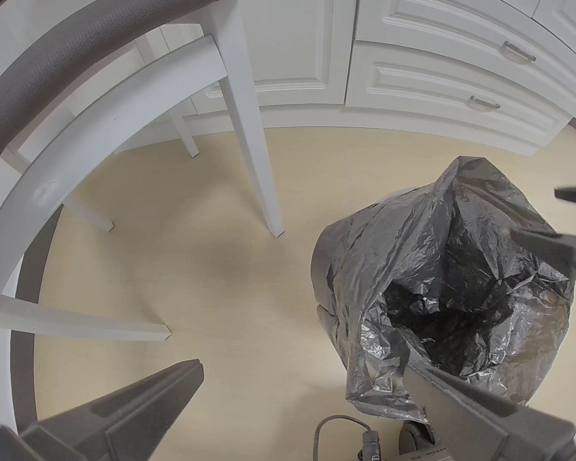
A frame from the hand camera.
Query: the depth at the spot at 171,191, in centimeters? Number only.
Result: 56.7
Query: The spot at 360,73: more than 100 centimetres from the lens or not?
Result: No
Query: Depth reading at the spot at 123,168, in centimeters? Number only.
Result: 63.4
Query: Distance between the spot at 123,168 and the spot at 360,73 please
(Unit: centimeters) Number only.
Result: 75.5
